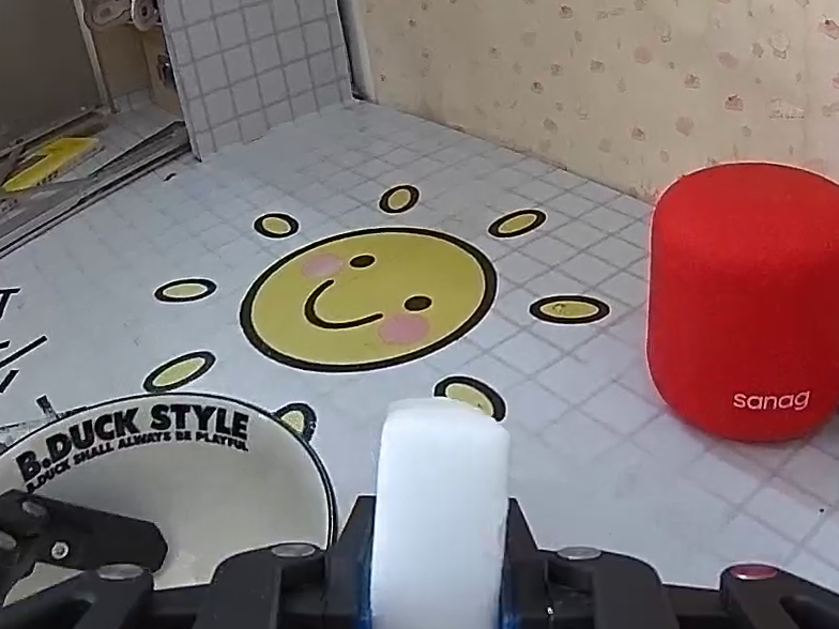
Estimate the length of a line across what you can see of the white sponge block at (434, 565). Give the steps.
True size ≈ 1.7 cm
Edges: (371, 563), (501, 568)
Size in pixels = sqrt((501 - 371)^2 + (568 - 563)^2) = 130 px
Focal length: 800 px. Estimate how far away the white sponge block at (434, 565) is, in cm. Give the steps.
Depth = focal length * true size / size in pixels = 800 * 1.7 / 130 = 10.5 cm
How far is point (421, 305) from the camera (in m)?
0.36
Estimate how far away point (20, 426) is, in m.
0.32
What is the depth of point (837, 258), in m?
0.23
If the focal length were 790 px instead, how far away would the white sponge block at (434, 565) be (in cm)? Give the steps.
Depth = focal length * true size / size in pixels = 790 * 1.7 / 130 = 10.3 cm
